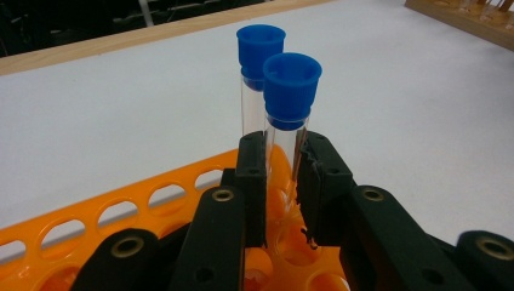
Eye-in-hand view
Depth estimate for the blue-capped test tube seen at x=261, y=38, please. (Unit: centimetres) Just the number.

8

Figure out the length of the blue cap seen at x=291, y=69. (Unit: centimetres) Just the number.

2

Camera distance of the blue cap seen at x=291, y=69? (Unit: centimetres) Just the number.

7

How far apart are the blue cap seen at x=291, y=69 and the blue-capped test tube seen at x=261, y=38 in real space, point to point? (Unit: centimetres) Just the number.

2

